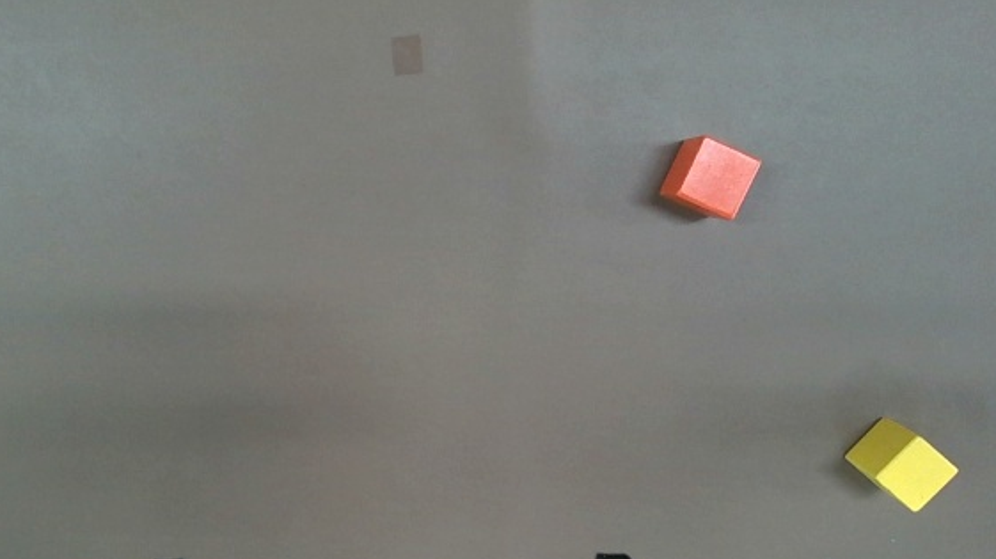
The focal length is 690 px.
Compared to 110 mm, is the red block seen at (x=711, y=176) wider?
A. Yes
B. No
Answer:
B
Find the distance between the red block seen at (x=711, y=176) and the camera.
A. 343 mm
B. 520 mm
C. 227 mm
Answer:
B
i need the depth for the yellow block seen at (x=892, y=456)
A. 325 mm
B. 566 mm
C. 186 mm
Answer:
B
